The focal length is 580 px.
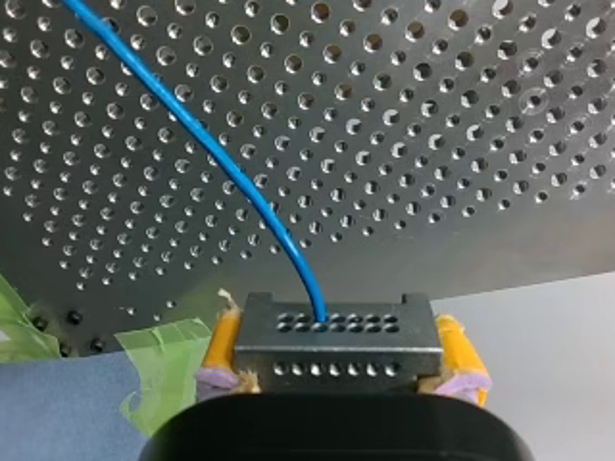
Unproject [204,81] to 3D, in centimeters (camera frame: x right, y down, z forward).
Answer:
(-5.2, -7.6, 29.9)

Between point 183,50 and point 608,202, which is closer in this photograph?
point 183,50

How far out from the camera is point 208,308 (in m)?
0.405

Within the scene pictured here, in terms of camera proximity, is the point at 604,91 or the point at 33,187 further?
the point at 33,187

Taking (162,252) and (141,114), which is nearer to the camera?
(141,114)

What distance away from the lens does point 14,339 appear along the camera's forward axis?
45.4cm

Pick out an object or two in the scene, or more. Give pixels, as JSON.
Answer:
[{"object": "cable", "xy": [221, 150]}, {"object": "black connector", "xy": [335, 350]}]

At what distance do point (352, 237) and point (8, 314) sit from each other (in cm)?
26.0

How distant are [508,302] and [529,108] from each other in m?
0.154

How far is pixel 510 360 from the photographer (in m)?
0.437

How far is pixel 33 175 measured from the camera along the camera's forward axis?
1.135 feet

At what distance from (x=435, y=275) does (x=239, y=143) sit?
0.492 ft

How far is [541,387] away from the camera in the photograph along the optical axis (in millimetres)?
460

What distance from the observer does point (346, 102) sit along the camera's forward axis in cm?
29.9

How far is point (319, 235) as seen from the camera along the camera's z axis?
355 mm

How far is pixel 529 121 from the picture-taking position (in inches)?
11.67

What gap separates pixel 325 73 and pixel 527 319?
233 mm

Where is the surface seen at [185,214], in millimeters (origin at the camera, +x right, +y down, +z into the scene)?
(-74, -10, 354)
